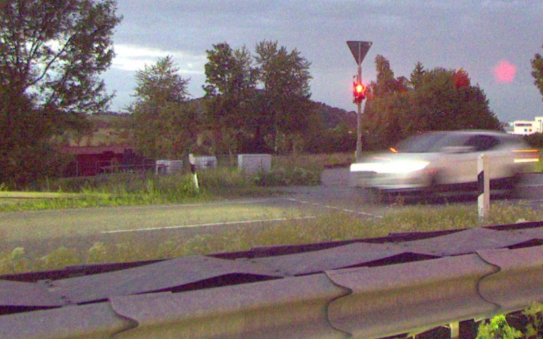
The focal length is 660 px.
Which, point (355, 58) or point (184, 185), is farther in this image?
point (355, 58)

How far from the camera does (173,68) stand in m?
74.3

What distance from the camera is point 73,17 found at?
1675 centimetres

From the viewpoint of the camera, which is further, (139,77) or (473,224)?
(139,77)

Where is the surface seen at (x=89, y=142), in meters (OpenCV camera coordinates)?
(-20.39, -2.91, 74.48)

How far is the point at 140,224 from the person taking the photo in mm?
11206

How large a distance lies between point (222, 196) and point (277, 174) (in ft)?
13.5

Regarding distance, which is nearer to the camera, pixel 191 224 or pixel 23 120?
pixel 191 224

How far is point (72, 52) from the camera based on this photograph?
17238mm

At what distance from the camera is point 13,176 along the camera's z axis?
17.4 m

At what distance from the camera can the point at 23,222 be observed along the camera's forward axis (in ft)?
38.6

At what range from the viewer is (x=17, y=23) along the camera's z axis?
60.1 feet

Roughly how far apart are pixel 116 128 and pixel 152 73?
24.7 feet

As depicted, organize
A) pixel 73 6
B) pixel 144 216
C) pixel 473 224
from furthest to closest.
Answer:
pixel 73 6 → pixel 144 216 → pixel 473 224

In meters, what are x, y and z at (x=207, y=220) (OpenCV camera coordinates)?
(-1.14, 0.85, 11.81)

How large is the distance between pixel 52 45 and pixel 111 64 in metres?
1.60

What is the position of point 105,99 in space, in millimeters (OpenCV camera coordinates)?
(-4768, -1944, 19026)

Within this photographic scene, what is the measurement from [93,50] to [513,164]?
11.5 meters

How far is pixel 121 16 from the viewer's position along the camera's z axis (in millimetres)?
17829

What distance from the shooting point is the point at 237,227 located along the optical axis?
426 inches

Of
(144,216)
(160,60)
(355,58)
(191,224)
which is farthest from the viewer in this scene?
(160,60)

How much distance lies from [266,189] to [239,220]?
531 cm

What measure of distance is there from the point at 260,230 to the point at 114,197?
229 inches
